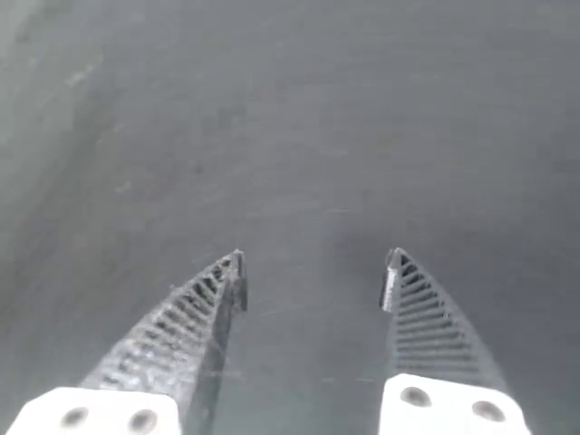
**Question:** What distance is the spot at pixel (x=62, y=285) from the camera at?
**Answer:** about 18.2 cm

**Question:** In terms of distance from the camera, does the spot at pixel (x=156, y=54) exceed the spot at pixel (x=457, y=349)? (Y/N)
**Answer:** Y

**Question:** Depth to the spot at pixel (x=120, y=238), please.
**Answer:** about 18.2 cm

**Question:** Estimate the distance that separates the spot at pixel (x=116, y=52) and the spot at pixel (x=62, y=285).
**Answer:** about 11.2 cm

**Question:** Compute the norm of the vector from the spot at pixel (x=35, y=189) to the spot at pixel (x=156, y=54).
**Answer:** about 8.5 cm

**Question:** how far is the spot at pixel (x=120, y=238) from the spot at pixel (x=401, y=31) in real life
**Answer:** about 15.3 cm

**Question:** Quick sanity check: the spot at pixel (x=401, y=31) more than 9 cm out from the camera? (Y/N)
**Answer:** Y

